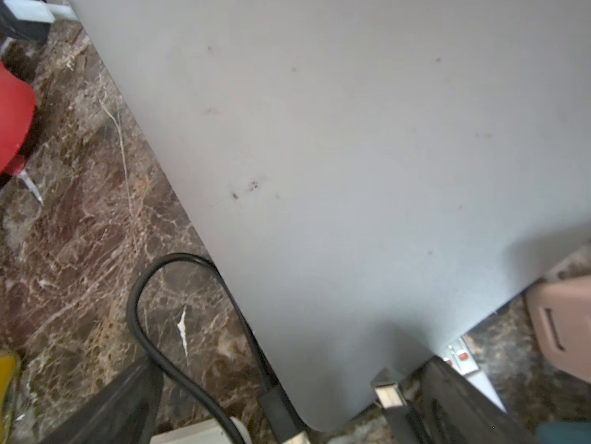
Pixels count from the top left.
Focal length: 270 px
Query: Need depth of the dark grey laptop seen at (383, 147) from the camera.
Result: Maybe 102 mm.
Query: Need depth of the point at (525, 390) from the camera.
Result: Maybe 96 mm.
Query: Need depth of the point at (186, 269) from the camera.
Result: Maybe 121 mm.
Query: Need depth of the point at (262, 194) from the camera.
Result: Maybe 106 mm.
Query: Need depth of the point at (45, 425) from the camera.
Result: Maybe 119 mm.
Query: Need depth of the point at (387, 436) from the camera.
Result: Maybe 100 mm.
